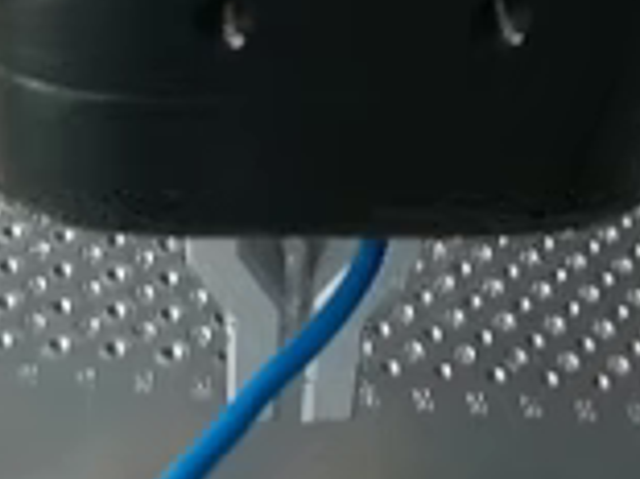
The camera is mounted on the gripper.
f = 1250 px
the spot at 39,443 camera range = 392 mm
camera proximity the spot at 559,253 vs the spot at 39,394 = The spot at 39,394
the spot at 365,439 depth (from camera) = 425 mm
the spot at 138,439 camera range = 403 mm
